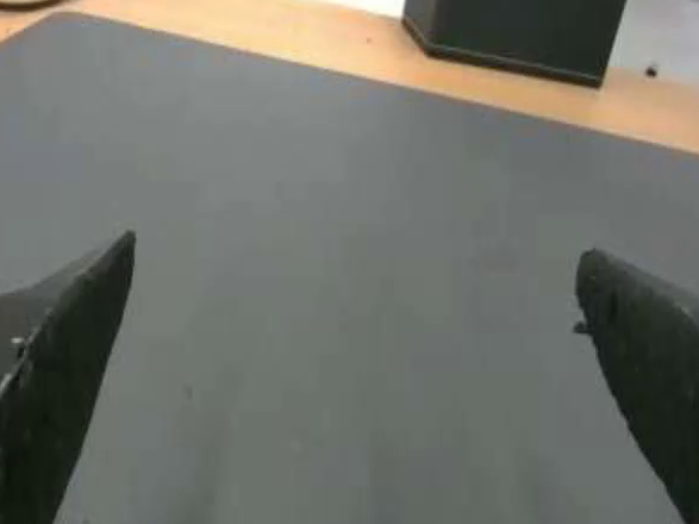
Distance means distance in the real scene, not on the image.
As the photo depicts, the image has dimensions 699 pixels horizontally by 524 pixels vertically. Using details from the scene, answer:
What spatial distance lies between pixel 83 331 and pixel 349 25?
0.59 m

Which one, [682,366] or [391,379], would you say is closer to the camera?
[682,366]

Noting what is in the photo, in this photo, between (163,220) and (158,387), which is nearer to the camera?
(158,387)

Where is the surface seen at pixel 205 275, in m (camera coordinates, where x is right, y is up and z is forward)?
(-0.058, -0.004, 0.229)

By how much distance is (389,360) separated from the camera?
21.4 cm

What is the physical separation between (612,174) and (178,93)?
306 millimetres

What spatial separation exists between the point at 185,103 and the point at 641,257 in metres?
0.28

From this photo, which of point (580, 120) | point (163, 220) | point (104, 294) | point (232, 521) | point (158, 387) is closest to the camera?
point (104, 294)

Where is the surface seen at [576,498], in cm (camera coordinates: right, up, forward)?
(7.0, -5.5, 18.3)

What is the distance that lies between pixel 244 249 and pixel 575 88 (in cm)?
47.5

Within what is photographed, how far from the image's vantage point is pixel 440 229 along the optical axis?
303 mm

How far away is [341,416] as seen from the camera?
0.617ft

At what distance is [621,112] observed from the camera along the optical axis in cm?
57.4

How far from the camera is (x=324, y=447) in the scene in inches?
6.97

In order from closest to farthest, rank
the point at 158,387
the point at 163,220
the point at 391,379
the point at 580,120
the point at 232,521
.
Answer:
the point at 232,521, the point at 158,387, the point at 391,379, the point at 163,220, the point at 580,120

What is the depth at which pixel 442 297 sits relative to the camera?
253mm

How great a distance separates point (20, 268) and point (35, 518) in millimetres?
145

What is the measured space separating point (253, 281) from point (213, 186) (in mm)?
72

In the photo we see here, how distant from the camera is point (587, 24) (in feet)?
2.04

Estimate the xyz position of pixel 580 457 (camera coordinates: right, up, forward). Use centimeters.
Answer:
(7.7, -4.9, 19.7)

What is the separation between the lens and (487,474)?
18.3 cm

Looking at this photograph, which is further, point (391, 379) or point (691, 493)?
point (391, 379)

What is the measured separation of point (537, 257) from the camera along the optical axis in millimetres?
301
